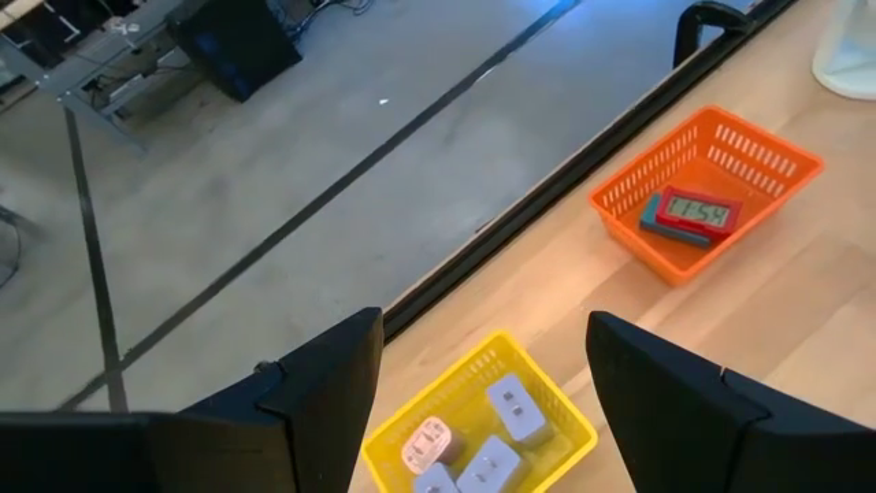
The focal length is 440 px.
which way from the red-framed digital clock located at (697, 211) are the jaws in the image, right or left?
Left
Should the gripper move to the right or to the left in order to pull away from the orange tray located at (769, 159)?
Left
